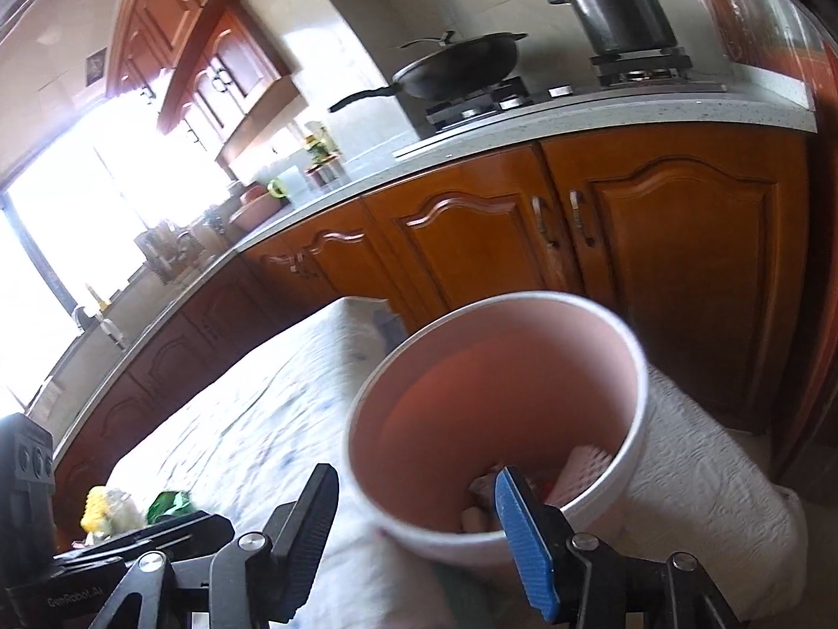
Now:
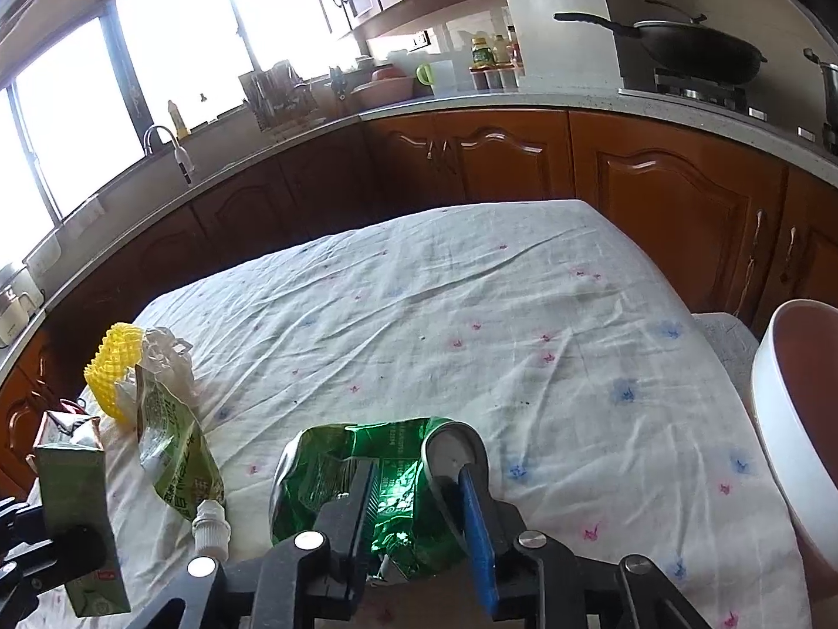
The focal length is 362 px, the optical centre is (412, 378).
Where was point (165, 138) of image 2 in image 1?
[90, 314]
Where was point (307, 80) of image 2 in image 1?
[187, 226]
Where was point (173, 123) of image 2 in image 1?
[94, 299]
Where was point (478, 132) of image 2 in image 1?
[316, 237]
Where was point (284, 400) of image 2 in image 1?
hidden
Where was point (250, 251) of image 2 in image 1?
[185, 397]
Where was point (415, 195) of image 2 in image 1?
[301, 303]
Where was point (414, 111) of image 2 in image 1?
[268, 235]
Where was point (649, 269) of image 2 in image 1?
[337, 357]
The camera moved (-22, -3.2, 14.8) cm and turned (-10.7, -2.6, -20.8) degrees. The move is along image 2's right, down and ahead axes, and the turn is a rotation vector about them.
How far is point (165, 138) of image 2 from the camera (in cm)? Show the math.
In image 1: (90, 314)
Lens distortion: too large to triangulate
Estimated depth ≈ 109.9 cm
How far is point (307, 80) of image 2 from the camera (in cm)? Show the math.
In image 1: (187, 226)
Lens distortion: too large to triangulate
Estimated depth ≈ 121.3 cm
